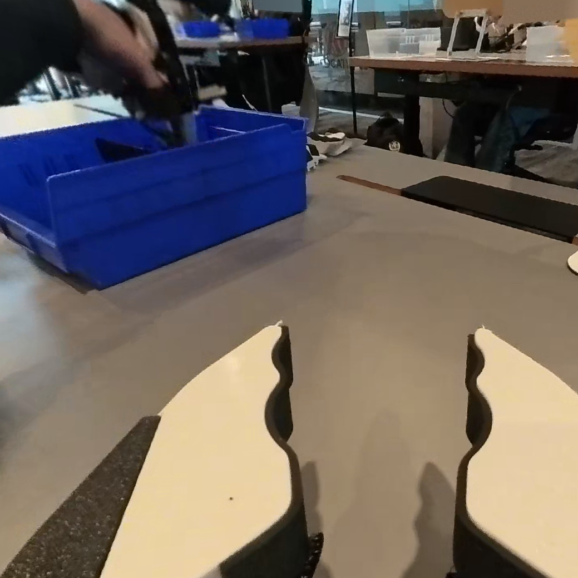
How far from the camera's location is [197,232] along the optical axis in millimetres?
508

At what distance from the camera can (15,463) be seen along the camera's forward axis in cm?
27.6

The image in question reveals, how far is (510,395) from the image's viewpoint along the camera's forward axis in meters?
0.086

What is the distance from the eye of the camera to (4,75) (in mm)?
425

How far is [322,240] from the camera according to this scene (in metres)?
0.515

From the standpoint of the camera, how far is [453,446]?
228mm

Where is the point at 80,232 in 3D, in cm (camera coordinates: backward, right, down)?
(-43.2, -16.5, -4.0)

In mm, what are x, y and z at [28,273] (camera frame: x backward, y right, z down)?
(-517, -247, -6)

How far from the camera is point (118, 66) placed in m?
0.524

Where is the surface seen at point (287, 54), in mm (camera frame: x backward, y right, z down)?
(-3558, 63, -1595)

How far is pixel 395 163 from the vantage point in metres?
0.771

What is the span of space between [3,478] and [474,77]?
2154 mm

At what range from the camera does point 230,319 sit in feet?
1.267
